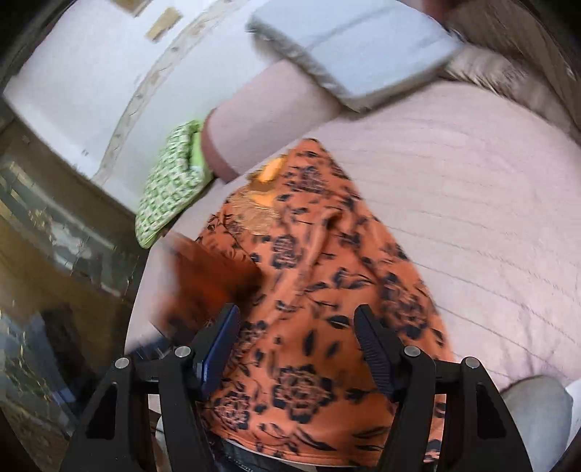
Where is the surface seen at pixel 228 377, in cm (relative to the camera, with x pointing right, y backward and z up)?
(-8.6, -25.5, -18.1)

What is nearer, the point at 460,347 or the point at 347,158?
the point at 460,347

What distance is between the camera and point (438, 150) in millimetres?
256

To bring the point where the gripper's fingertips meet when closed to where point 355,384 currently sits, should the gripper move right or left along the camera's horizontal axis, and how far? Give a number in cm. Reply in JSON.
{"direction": "right", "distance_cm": 5.7}

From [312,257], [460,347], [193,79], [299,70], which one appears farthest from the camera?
[193,79]

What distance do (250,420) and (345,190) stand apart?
321 mm

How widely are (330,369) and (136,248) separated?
54.83 inches

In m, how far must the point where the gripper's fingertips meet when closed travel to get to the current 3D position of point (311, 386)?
0.124

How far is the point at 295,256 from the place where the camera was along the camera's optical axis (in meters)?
0.305

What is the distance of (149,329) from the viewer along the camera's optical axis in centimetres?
51.2

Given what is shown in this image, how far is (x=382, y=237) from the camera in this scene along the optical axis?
230 millimetres

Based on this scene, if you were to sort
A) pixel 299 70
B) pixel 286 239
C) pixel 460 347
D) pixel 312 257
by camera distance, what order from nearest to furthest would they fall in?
pixel 460 347 → pixel 312 257 → pixel 286 239 → pixel 299 70

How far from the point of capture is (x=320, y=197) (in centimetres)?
31.0

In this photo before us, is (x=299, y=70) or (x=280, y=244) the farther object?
(x=299, y=70)

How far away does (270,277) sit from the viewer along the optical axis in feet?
1.021

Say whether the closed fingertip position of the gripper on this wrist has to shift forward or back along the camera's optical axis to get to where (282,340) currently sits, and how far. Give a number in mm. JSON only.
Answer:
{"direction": "forward", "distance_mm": 107}

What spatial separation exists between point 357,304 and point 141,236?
3.070ft

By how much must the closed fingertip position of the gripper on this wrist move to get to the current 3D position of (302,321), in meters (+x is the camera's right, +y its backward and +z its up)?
(0.010, -0.108, -0.049)

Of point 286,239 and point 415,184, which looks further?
point 286,239

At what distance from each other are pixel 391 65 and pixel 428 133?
193 millimetres

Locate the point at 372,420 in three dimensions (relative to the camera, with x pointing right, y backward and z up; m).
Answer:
(0.072, -0.142, -0.157)

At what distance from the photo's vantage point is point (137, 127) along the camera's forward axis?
2.618ft

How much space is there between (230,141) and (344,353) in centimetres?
66.2

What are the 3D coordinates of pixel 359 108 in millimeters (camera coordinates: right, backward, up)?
(149, -414, 304)

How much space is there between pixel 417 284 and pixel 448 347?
6.9 cm

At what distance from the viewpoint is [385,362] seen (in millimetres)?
70

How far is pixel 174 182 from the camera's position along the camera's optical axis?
677 mm
